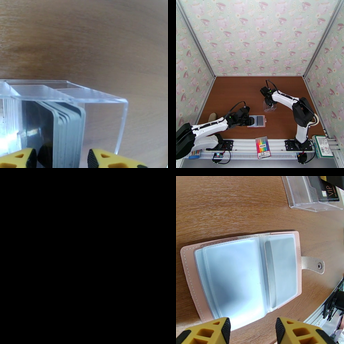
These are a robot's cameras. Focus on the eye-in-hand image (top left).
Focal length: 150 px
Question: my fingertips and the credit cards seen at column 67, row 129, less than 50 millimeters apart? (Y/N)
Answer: Y.

